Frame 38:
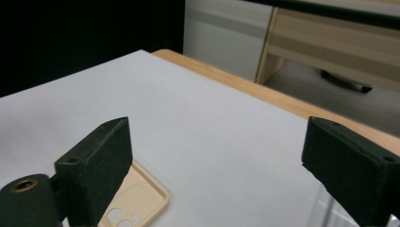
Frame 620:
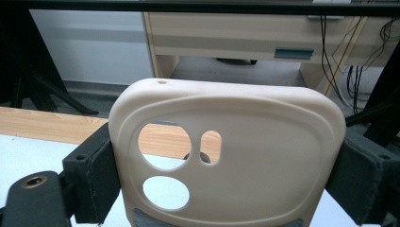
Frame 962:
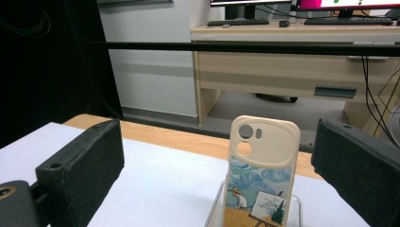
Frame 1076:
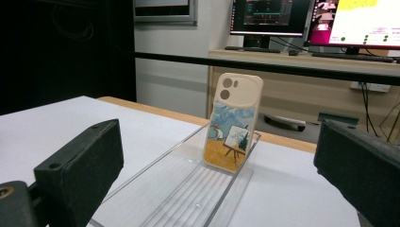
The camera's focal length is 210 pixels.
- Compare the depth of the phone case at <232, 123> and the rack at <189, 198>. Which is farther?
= phone case
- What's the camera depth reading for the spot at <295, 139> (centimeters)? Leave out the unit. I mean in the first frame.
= 36.6
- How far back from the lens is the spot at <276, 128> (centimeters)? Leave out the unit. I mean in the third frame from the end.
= 6.7
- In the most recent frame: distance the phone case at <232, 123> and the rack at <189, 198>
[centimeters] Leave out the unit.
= 14.1
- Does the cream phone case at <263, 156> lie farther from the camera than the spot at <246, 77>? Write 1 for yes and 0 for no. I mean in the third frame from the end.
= 0
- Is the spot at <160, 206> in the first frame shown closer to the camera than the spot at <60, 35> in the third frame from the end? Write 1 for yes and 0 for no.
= 1
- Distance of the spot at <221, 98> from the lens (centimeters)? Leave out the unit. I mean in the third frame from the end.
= 6.3
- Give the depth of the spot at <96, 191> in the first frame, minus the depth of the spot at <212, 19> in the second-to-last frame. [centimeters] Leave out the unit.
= -168.6
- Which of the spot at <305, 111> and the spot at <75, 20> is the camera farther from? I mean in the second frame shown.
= spot at <75, 20>
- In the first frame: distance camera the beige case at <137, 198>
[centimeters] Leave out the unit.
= 26.4
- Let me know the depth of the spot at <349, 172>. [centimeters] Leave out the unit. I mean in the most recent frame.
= 7.4
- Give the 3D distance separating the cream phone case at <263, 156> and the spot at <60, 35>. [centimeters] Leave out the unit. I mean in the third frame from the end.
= 174.0
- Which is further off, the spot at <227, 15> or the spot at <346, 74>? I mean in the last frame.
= spot at <227, 15>
